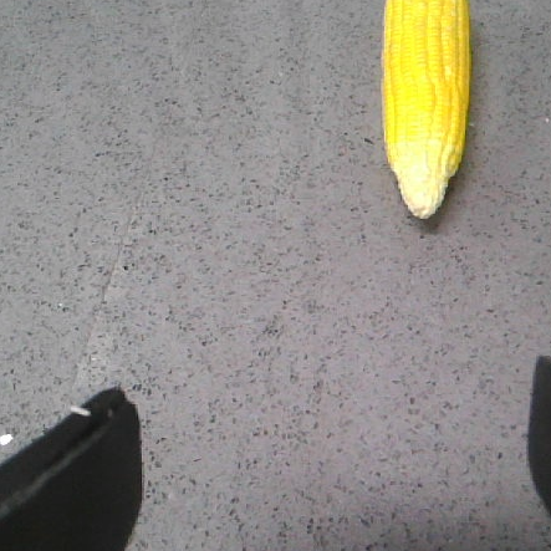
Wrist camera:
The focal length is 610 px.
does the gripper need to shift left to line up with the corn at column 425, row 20 no
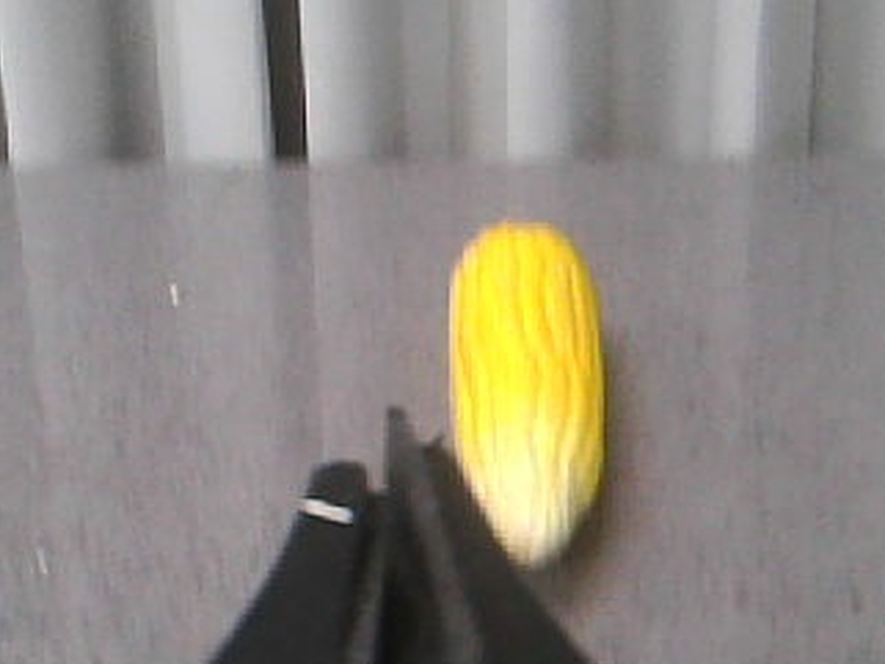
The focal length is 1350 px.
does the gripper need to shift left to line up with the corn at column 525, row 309 no
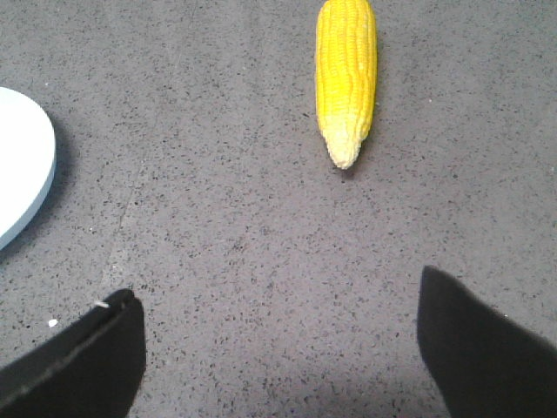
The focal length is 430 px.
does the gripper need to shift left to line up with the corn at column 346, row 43 no
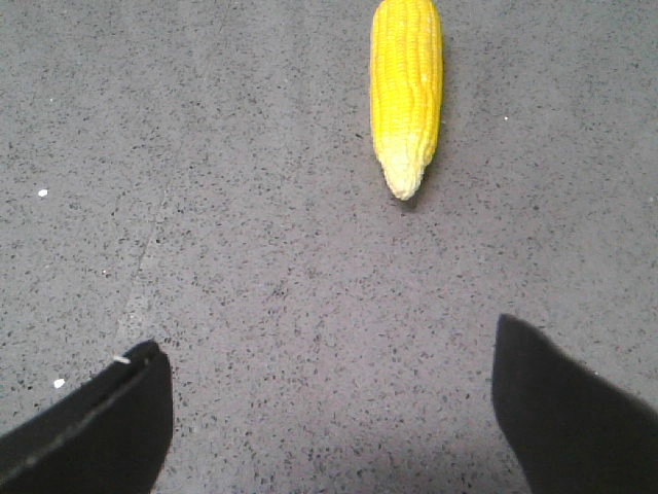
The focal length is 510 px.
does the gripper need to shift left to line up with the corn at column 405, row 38 no
